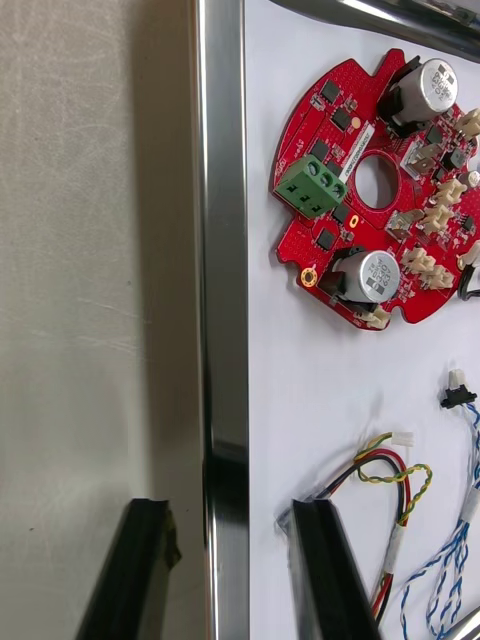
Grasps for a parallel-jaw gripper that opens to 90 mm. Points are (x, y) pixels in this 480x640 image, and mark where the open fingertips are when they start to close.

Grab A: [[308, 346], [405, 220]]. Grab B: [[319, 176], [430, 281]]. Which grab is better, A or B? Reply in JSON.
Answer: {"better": "A", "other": "slips"}

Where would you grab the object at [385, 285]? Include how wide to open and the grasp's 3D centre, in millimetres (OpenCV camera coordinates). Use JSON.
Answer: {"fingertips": [[353, 335], [358, 214]], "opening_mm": 39, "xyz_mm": [40, -14, 128]}

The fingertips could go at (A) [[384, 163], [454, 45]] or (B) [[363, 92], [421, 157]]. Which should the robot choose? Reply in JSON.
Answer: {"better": "A", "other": "slips"}

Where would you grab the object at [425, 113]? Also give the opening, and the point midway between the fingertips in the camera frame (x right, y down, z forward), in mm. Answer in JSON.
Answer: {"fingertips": [[388, 28], [435, 160]], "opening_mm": 44, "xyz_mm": [60, -73, 129]}

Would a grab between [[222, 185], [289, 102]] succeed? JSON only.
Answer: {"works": false, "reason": "misses"}

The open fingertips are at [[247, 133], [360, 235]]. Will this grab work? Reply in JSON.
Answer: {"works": false, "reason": "blocked"}

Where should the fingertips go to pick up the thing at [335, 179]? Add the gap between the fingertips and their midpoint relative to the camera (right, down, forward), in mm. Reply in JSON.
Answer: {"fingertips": [[278, 232], [334, 148]], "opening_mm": 33, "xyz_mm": [23, -40, 120]}

